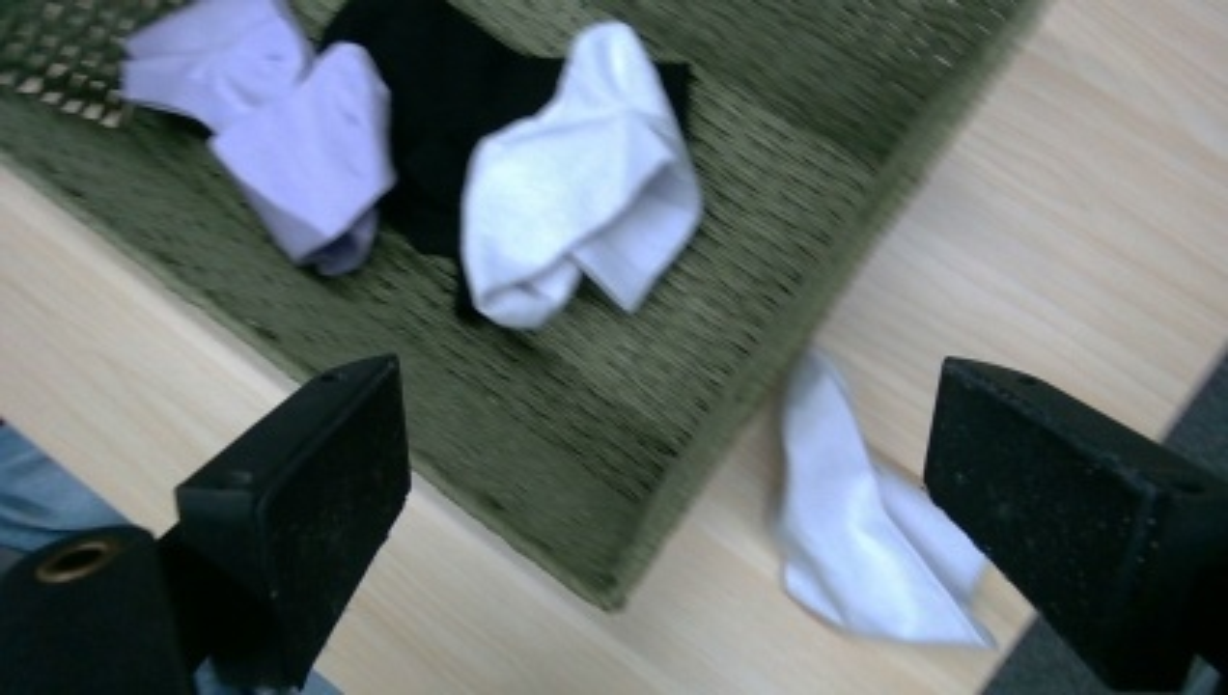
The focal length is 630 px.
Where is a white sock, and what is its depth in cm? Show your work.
Position in the image: (580, 186)
Opposite edges: (481, 310), (667, 108)
Span in pixels = √((667 - 481)² + (310 - 108)²) = 275 px
True span ≈ 12.7 cm
Distance from the camera = focal length · true span / span in pixels = 630 · 12.7 / 275 = 29.1 cm
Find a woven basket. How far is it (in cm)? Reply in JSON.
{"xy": [577, 415], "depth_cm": 32.6}
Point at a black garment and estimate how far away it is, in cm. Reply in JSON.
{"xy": [467, 85], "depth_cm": 31.7}
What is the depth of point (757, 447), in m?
0.318
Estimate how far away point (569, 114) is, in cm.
30.5
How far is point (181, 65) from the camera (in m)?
0.332
